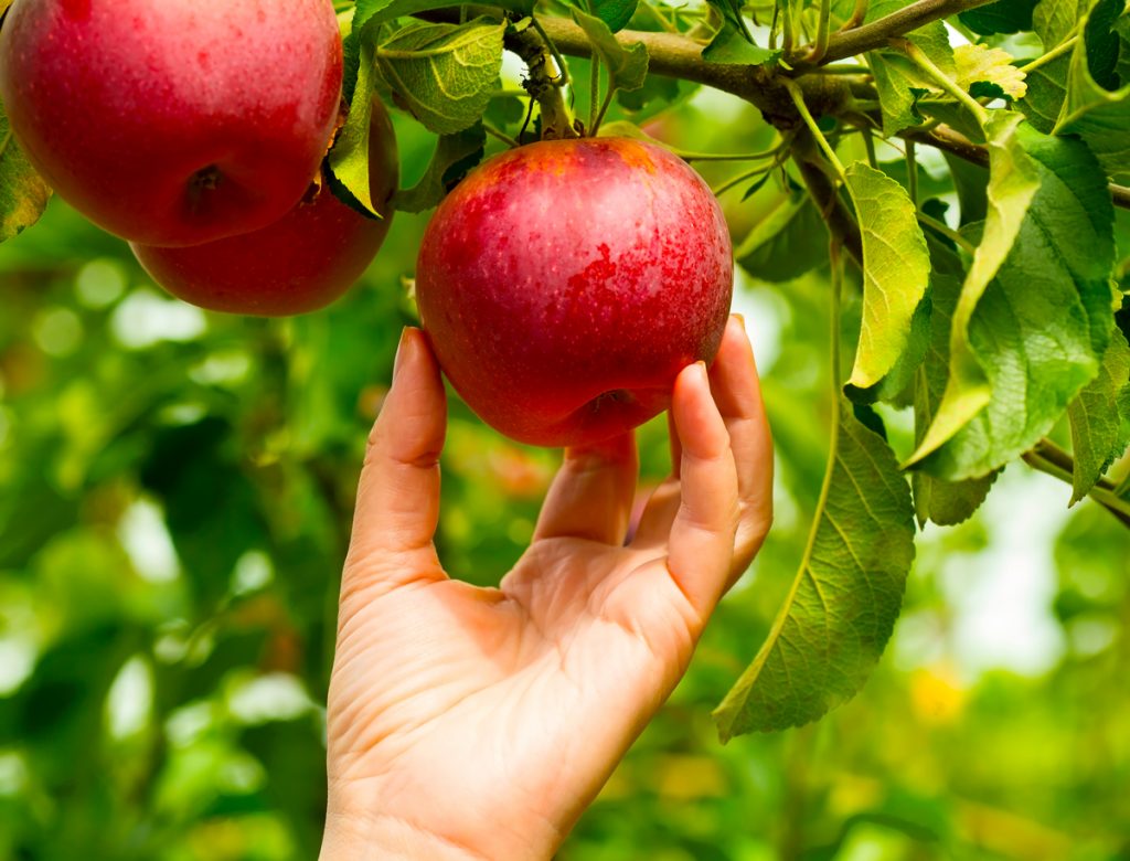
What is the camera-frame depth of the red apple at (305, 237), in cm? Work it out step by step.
Edges: (154, 281), (396, 137)
Real size across the view: about 6.6 cm
Size in pixels = sqrt((396 - 154)^2 + (281 - 137)^2) = 282 px
Focal length: about 2480 px
Depth = focal length * real size / size in pixels = 2480 * 6.6 / 282 = 58.0 cm
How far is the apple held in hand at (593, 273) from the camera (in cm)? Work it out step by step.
Edges: (415, 291), (733, 291)
Real size across the view: about 7.1 cm
Size in pixels = 733 - 415 = 318 px
Depth = focal length * real size / size in pixels = 2480 * 7.1 / 318 = 55.4 cm
